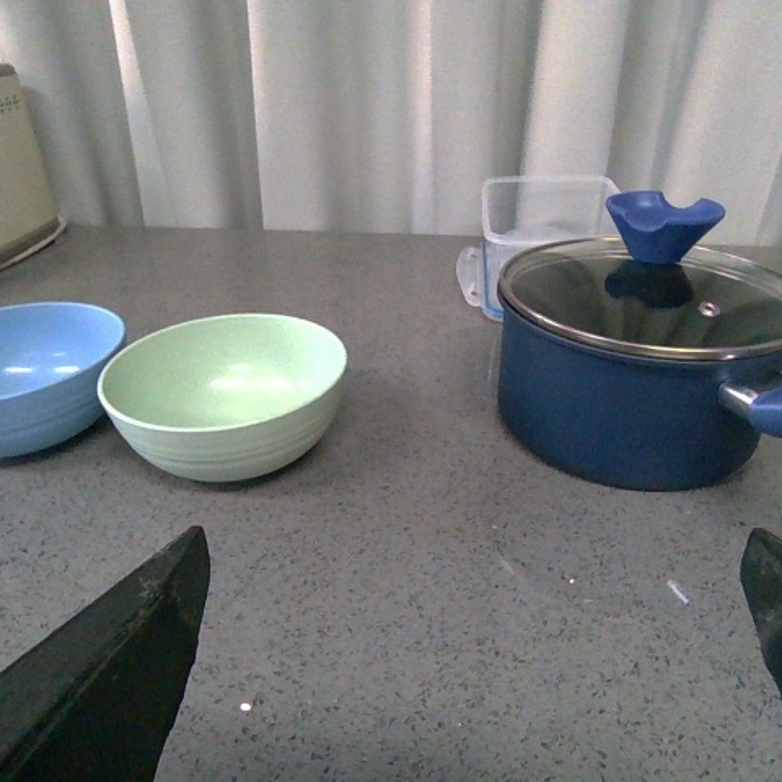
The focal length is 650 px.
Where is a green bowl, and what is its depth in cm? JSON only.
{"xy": [225, 398], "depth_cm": 42.2}
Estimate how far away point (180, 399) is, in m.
0.408
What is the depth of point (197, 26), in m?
0.684
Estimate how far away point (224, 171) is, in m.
0.773
